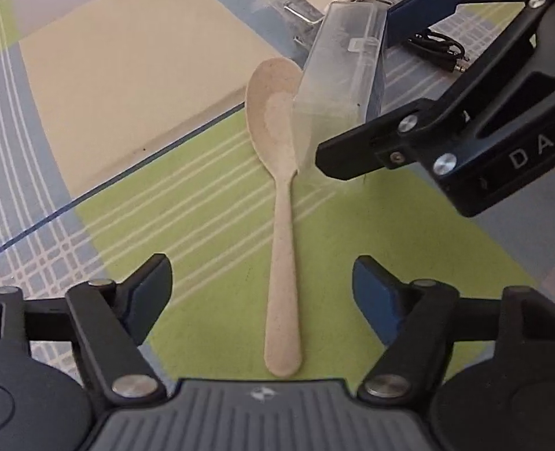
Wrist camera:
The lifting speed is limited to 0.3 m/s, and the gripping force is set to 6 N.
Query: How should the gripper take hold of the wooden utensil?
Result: Grasp it gently by the middle of the handle.
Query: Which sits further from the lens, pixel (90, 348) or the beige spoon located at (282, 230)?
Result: The beige spoon located at (282, 230).
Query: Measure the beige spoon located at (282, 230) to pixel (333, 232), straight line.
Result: Around 0.022m.
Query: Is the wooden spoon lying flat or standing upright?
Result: The wooden spoon is lying flat.
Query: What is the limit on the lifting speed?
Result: 0.3 m/s.
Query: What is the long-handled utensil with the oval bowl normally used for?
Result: Stirring or serving food.
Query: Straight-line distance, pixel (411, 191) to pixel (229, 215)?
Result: Around 0.085m.
